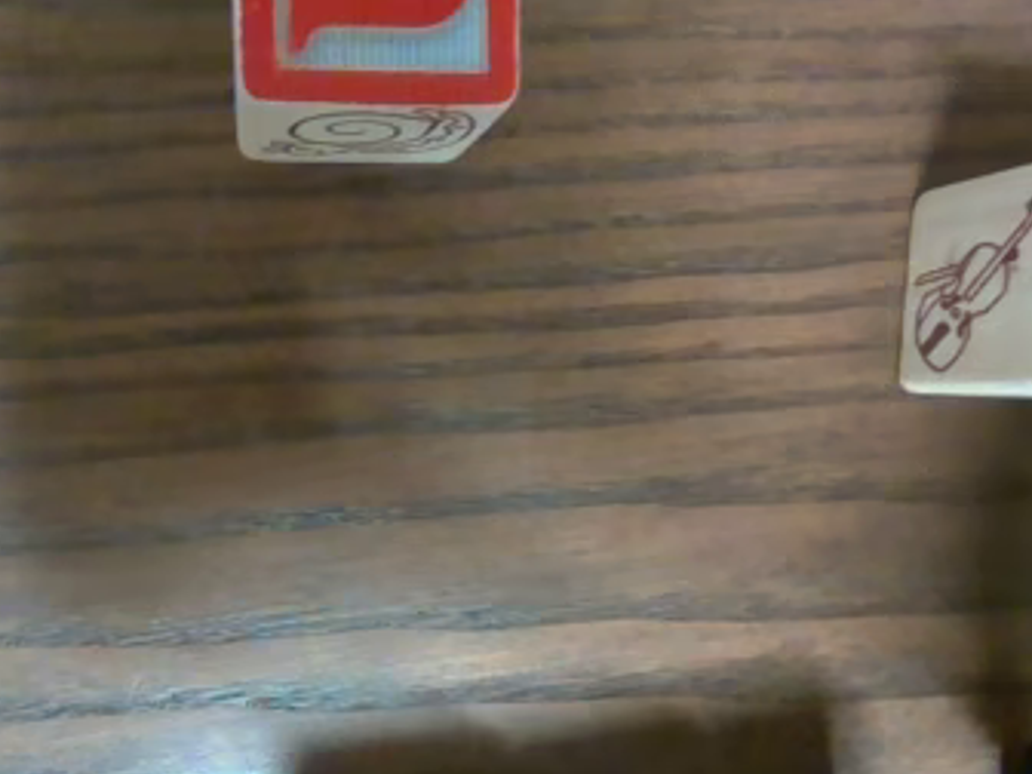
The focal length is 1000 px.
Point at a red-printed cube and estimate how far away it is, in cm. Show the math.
Pixel: (370, 56)
Edges: (234, 66), (520, 66)
Apparent size = 520 − 234 = 286 px
Physical size ≈ 3.1 cm
Distance from the camera = focal length × physical size / apparent size = 1000 × 3.1 / 286 = 10.8 cm
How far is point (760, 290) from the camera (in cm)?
14.7
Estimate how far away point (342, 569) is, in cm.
14.2
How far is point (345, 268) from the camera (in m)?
0.137
